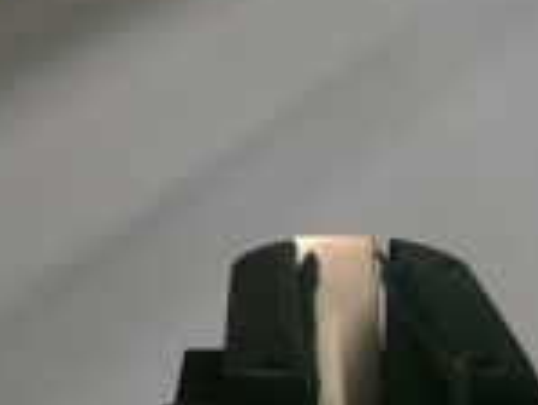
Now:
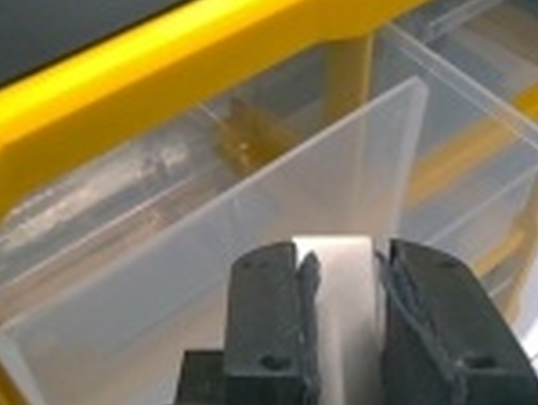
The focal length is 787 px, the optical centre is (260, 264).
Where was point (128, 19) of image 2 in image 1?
out of view
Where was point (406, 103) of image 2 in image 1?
out of view
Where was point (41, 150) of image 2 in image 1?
out of view
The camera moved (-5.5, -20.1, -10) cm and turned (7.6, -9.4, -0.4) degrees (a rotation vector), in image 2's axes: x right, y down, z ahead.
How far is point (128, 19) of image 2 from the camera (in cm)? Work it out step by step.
Same point in image 1: out of view, so can't triangulate
Depth by eye ~ 16.1 cm
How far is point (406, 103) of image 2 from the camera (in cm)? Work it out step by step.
Same point in image 1: out of view, so can't triangulate
Depth by eye ~ 18.8 cm
